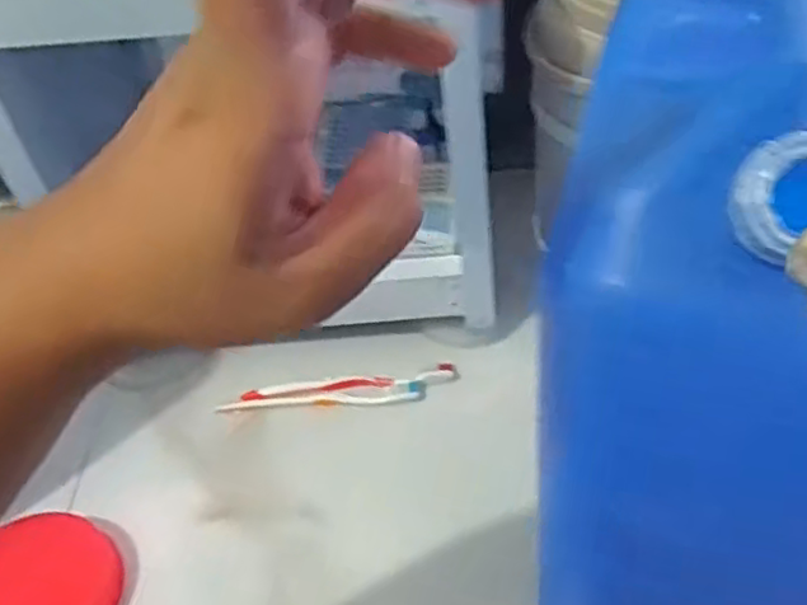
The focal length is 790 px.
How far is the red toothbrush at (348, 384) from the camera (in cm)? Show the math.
Opposite edges: (238, 400), (457, 369)
True size across the view: about 19.7 cm
Size in pixels = sqrt((457 - 238)^2 + (400 - 369)^2) = 221 px
Distance = focal length * true size / size in pixels = 790 * 19.7 / 221 = 70.4 cm
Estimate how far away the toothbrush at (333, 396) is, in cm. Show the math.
Opposite edges: (215, 411), (424, 388)
True size across the view: about 18.4 cm
Size in pixels = sqrt((424 - 215)^2 + (411 - 388)^2) = 210 px
Distance = focal length * true size / size in pixels = 790 * 18.4 / 210 = 69.2 cm
